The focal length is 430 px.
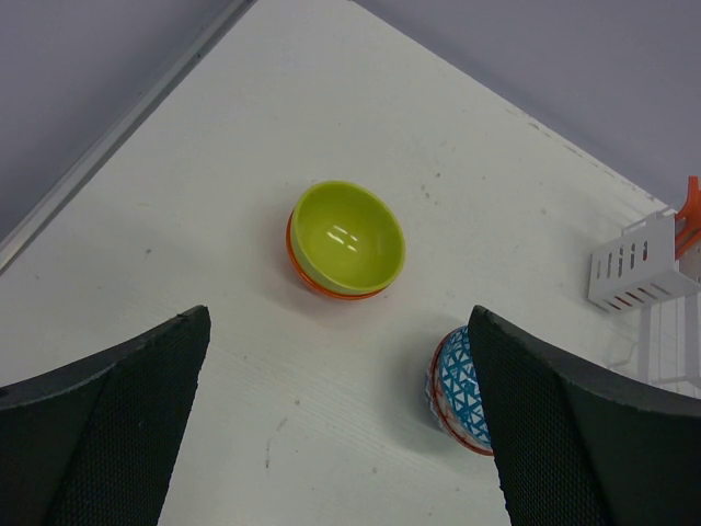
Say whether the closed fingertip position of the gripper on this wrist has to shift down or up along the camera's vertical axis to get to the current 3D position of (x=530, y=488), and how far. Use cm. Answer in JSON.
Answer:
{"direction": "down", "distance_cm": 2.5}

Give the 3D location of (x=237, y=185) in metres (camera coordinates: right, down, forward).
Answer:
(-0.124, -0.083, 0.440)

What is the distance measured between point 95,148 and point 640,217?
73.4 centimetres

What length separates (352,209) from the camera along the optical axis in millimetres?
422

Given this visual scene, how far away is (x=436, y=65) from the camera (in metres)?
0.617

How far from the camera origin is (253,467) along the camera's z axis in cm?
35.1

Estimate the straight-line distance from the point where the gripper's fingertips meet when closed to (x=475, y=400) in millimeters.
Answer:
231

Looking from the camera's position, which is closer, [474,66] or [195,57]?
[195,57]

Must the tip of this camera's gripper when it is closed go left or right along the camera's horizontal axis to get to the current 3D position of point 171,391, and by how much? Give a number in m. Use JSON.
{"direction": "left", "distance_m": 0.046}

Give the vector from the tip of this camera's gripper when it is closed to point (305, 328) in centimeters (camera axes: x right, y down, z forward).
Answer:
(-4.2, 3.4, 26.0)

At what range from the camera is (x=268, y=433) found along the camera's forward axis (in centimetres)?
36.4

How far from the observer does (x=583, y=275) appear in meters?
0.562

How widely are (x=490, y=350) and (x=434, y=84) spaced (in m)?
0.557

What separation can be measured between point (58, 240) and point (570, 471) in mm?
418

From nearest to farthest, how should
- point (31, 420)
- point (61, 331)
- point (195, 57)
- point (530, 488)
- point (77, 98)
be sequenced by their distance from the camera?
point (31, 420)
point (530, 488)
point (61, 331)
point (77, 98)
point (195, 57)

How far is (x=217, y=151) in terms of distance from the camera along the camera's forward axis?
1.469 ft

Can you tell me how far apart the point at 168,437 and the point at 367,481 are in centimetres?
29.8

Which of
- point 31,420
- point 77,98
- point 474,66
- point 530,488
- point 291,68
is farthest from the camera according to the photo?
point 474,66

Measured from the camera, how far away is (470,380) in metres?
0.344

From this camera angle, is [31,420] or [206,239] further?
[206,239]

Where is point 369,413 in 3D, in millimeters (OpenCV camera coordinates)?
(11, 137, 399)

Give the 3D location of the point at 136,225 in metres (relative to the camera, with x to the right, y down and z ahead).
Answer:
(-0.204, -0.038, 0.391)

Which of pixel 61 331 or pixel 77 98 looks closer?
pixel 61 331

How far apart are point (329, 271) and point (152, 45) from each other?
323mm

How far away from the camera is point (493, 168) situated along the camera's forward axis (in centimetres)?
57.8

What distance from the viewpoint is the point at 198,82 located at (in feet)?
1.549

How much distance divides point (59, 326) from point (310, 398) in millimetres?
215
